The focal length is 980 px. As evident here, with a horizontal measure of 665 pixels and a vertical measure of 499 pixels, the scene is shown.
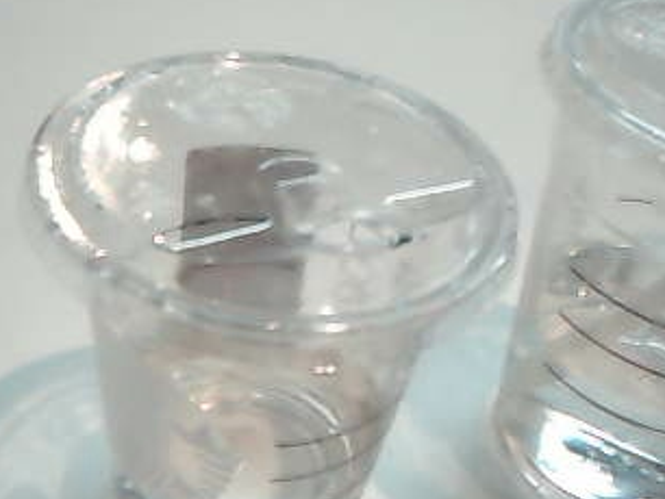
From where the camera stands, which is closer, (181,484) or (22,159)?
(181,484)

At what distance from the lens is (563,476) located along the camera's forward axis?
0.269 m

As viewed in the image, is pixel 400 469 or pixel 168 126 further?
pixel 400 469

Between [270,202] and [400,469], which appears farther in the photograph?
[400,469]

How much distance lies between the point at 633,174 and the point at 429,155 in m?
0.042

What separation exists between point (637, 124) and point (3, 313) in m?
0.199

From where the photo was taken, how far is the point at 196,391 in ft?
0.594

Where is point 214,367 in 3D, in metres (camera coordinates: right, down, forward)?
(-0.021, 0.021, 0.175)

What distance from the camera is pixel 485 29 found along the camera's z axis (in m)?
0.521

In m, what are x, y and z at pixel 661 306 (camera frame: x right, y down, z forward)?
(0.073, 0.013, 0.222)

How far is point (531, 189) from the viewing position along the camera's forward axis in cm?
40.3

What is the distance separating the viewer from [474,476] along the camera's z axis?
281 mm

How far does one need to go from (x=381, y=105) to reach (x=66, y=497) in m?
0.130

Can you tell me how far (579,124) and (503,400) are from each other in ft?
0.327

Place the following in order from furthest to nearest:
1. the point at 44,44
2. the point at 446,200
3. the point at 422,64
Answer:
the point at 422,64 → the point at 44,44 → the point at 446,200

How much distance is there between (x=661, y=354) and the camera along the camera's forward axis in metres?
0.230

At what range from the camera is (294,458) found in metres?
0.199

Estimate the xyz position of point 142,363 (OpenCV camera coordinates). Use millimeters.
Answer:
(-35, 21, 180)

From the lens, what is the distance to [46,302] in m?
0.311

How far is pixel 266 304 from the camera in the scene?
0.574ft

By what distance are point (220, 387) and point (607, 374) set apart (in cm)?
10.6

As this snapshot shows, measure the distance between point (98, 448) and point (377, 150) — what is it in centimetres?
12.0

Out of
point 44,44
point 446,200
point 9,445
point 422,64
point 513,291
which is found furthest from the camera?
point 422,64
